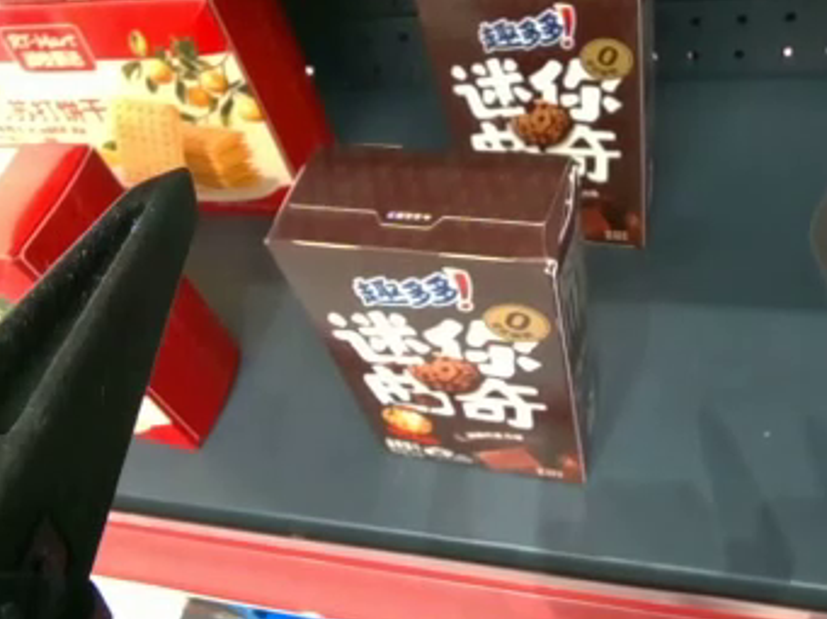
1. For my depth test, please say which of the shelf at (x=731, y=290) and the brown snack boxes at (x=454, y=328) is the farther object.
shelf
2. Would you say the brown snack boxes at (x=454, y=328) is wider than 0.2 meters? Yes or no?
no
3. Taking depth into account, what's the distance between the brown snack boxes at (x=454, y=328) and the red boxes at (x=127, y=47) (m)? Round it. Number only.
0.23
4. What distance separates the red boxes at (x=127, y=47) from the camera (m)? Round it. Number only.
0.37
